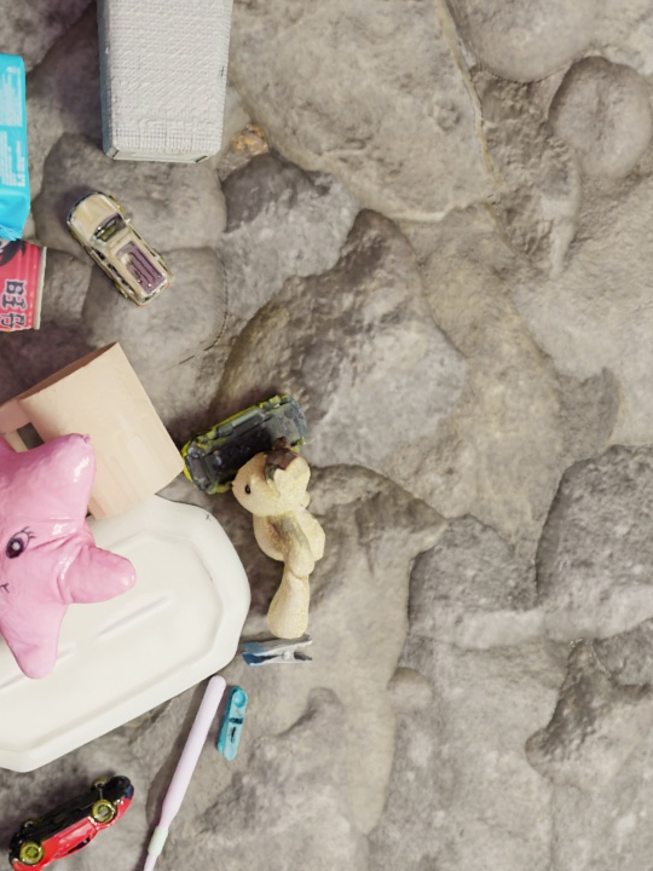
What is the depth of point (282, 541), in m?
0.80
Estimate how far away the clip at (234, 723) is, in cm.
88.0
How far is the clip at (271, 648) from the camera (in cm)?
87.9
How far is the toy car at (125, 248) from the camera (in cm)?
81.7
